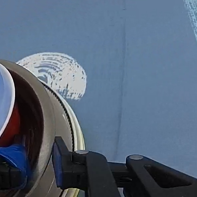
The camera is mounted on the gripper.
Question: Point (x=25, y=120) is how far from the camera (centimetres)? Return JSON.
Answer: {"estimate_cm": 15.8}

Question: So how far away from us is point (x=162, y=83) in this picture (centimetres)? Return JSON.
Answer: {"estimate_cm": 25.8}

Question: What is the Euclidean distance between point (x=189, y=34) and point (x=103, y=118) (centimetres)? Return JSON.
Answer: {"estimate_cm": 16.5}

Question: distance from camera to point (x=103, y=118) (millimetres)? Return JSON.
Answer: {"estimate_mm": 240}

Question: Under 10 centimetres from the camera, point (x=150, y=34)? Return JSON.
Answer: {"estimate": false}

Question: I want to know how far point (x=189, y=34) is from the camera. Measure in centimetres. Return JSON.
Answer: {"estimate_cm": 30.3}

